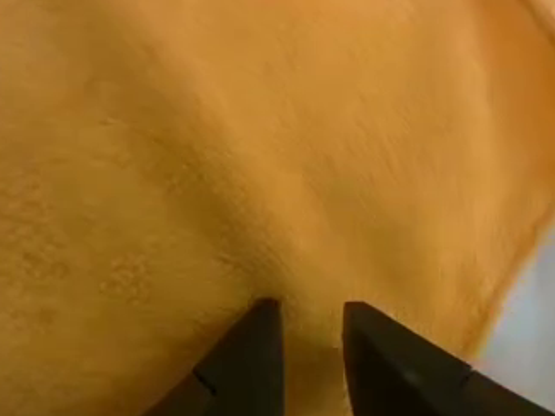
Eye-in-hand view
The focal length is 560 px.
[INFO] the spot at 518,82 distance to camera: 16.8 centimetres
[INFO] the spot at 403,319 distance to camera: 13.3 centimetres
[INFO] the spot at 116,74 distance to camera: 9.9 centimetres
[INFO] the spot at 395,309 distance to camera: 13.1 centimetres
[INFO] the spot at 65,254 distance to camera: 9.2 centimetres
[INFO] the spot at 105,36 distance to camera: 9.8 centimetres
